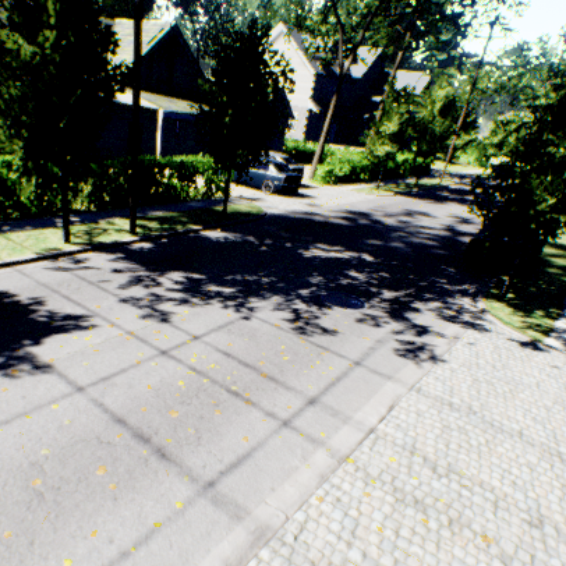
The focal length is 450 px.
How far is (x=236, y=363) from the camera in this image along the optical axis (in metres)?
8.03

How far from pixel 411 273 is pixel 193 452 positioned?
11.4 metres

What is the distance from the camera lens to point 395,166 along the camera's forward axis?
40.0 meters

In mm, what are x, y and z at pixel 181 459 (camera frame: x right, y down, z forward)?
(-1330, 2320, 5478)

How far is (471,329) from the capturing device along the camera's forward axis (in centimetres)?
1167

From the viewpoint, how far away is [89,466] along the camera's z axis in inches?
198

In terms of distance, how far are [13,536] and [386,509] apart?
4.29 meters

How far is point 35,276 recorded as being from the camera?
9995 mm

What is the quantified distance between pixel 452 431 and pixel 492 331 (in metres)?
5.32

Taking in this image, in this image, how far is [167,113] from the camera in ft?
81.8

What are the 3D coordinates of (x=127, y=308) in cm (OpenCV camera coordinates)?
(-338, 58, 929)

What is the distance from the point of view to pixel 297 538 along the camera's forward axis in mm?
4708

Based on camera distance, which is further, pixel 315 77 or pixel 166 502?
pixel 315 77

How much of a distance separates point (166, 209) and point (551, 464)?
14963 mm

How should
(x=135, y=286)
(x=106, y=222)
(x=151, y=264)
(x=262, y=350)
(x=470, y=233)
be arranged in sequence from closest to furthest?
(x=262, y=350) < (x=135, y=286) < (x=151, y=264) < (x=106, y=222) < (x=470, y=233)

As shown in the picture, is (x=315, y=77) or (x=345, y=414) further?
(x=315, y=77)

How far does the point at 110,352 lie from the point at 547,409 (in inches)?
314

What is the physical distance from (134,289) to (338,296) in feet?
17.5

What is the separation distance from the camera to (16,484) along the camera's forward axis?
14.9ft

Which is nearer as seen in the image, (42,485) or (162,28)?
(42,485)

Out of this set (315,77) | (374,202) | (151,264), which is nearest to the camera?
(151,264)

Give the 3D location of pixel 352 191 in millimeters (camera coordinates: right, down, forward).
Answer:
(4150, -5568, 30290)

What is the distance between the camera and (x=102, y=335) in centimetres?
806
